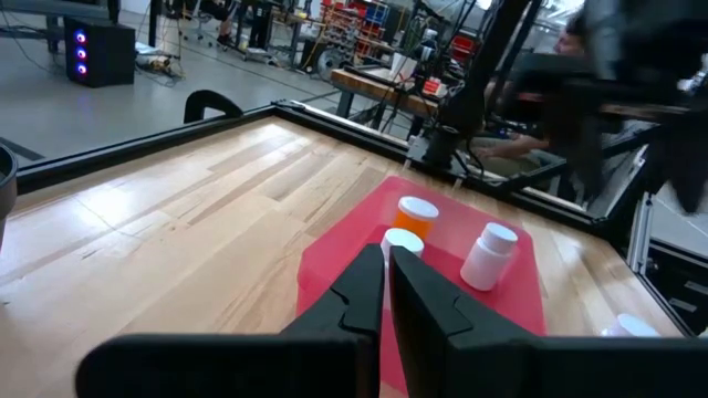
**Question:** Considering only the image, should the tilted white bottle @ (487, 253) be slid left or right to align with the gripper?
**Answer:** left

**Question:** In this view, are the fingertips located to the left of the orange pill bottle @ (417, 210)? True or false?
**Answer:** true

